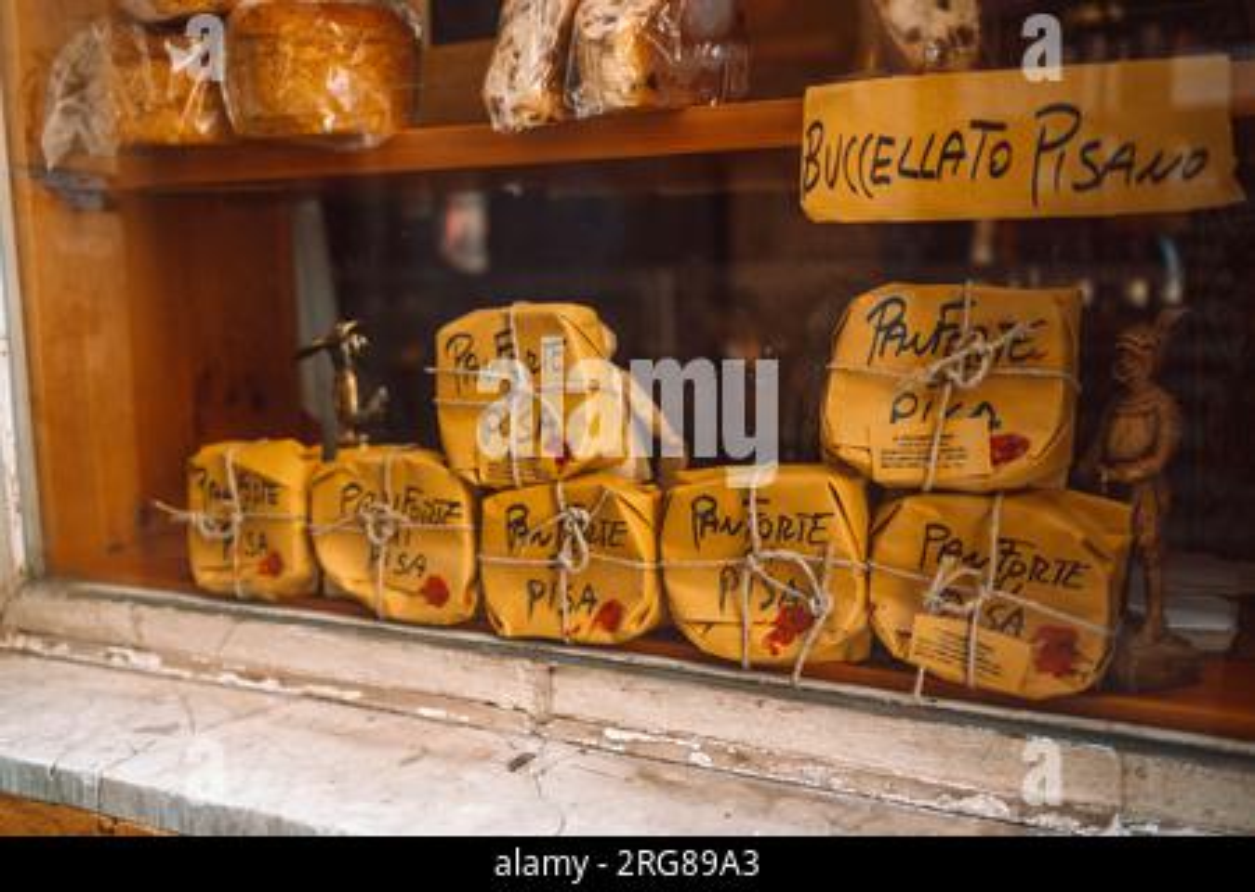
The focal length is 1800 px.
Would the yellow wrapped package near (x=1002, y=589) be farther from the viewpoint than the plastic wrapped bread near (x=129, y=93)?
No.

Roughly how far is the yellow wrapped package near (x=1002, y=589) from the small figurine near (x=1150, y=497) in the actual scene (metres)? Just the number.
0.12

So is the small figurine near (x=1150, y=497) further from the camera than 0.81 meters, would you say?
Yes.

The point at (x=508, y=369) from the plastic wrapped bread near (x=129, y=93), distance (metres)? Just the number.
0.41

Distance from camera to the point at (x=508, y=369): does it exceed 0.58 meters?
Yes.

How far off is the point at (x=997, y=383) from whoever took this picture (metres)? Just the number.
1.17

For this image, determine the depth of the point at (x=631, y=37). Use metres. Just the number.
1.24

